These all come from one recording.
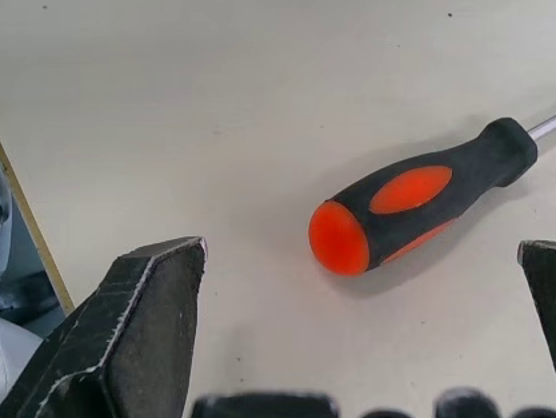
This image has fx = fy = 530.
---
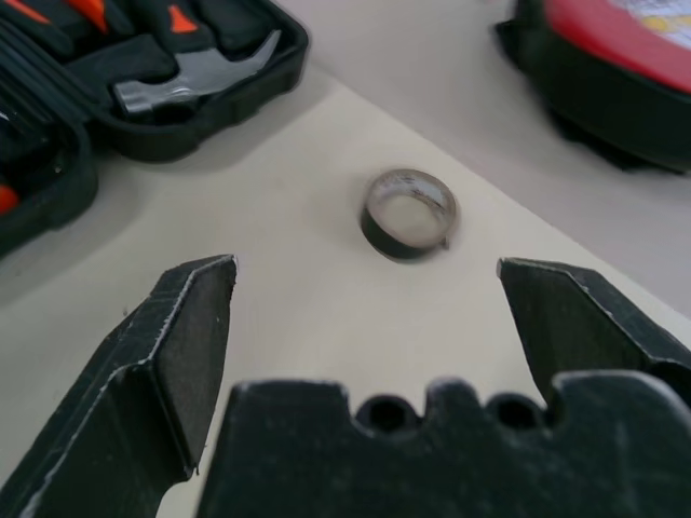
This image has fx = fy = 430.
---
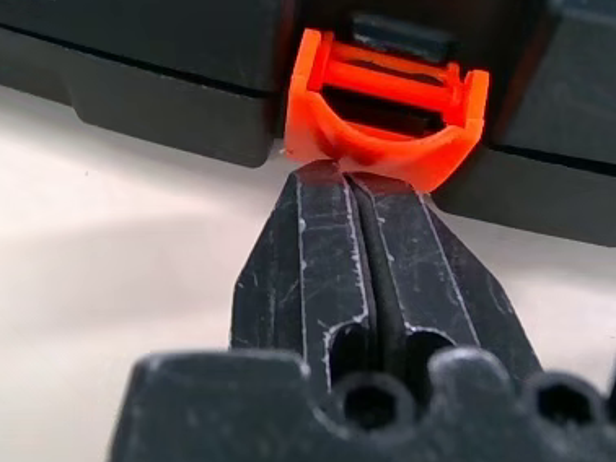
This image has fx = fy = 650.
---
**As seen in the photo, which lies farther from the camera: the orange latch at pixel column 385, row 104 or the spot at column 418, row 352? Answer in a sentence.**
It's the orange latch at pixel column 385, row 104.

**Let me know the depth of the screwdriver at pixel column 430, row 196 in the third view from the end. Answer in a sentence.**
Its depth is about 15.1cm.

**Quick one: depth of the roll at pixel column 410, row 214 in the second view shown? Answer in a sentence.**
The depth is 22.7cm.

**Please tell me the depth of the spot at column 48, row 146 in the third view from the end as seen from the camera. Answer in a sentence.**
That's 15.9cm.

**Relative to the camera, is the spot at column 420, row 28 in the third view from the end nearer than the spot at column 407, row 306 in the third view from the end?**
No.

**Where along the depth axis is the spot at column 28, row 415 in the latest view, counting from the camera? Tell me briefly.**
Roughly 10.6cm.

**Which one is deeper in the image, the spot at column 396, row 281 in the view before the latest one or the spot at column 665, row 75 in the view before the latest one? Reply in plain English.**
Farther: the spot at column 665, row 75 in the view before the latest one

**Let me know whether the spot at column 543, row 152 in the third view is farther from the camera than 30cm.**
No.

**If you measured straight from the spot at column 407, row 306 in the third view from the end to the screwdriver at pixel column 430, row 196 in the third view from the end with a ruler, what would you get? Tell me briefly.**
Roughly 3.4cm.

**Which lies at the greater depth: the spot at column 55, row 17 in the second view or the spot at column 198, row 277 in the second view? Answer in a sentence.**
The spot at column 55, row 17 in the second view is farther.

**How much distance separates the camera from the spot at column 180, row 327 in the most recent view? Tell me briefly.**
11.7cm or so.

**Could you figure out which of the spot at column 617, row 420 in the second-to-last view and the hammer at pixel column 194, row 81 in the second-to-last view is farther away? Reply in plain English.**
The hammer at pixel column 194, row 81 in the second-to-last view, by depth.

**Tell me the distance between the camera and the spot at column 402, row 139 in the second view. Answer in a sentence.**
That's 27.6cm.

